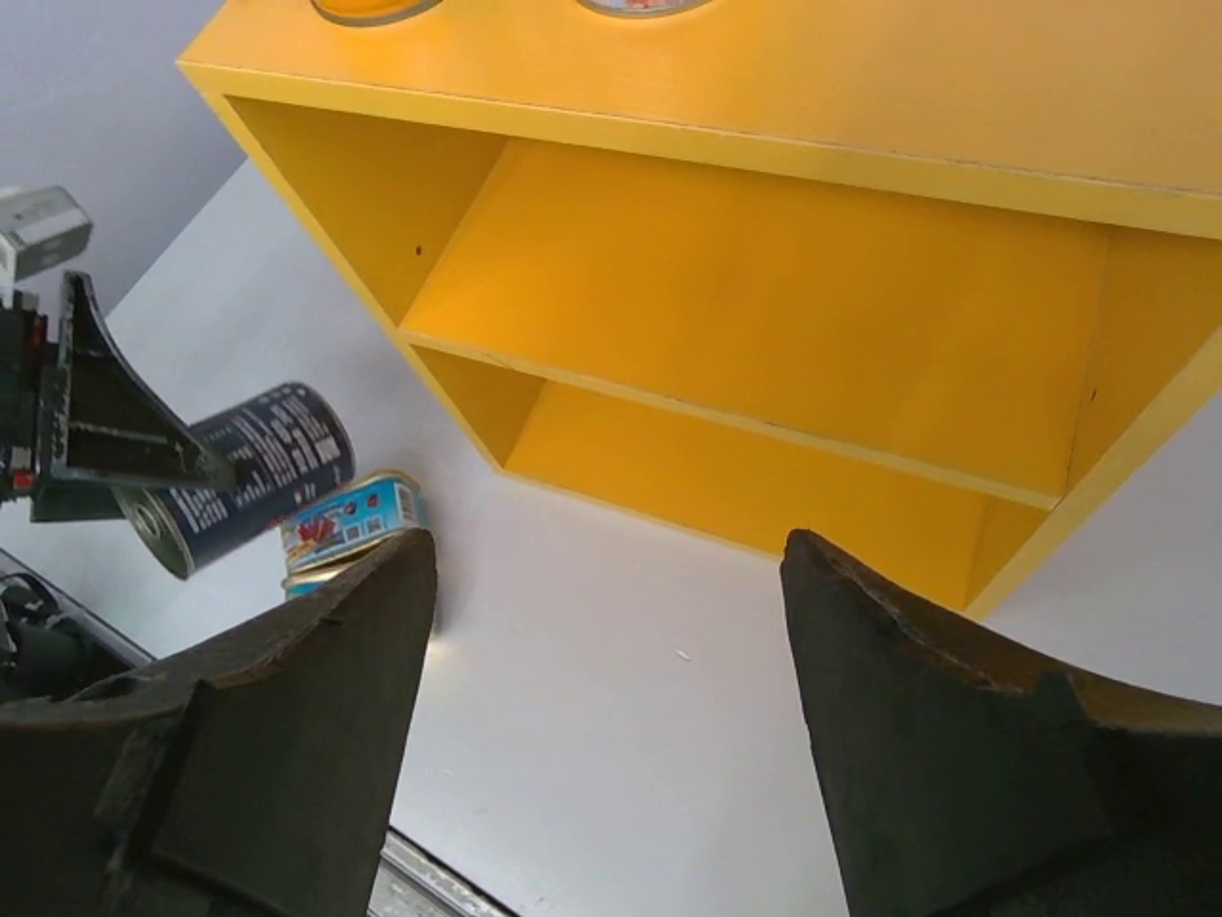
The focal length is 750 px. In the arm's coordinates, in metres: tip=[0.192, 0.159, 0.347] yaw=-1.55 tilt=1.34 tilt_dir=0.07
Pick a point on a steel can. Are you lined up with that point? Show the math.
Steel can: pixel (287, 444)
Where the gripper would land, going straight down: (714, 721)
Error right in the picture ≈ -0.221 m
Error up in the picture ≈ 0.136 m
Picture right, in the arm's axes = (cos(yaw), sin(yaw)) = (cos(-1.55), sin(-1.55)) = (0.021, -1.000)
Picture up, in the arm's axes = (-sin(yaw), cos(yaw)) = (1.000, 0.021)
Move = error right · picture right + error up · picture up = -0.221 · (0.021, -1.000) + 0.136 · (1.000, 0.021) = (0.131, 0.224) m
Target = tip + move = (0.192, 0.159) + (0.131, 0.224) = (0.323, 0.383) m
Distance to move = √(0.131² + 0.224²) = 0.259 m
Lined up (within 0.02 m)? 0.259 ≥ 0.02, so no
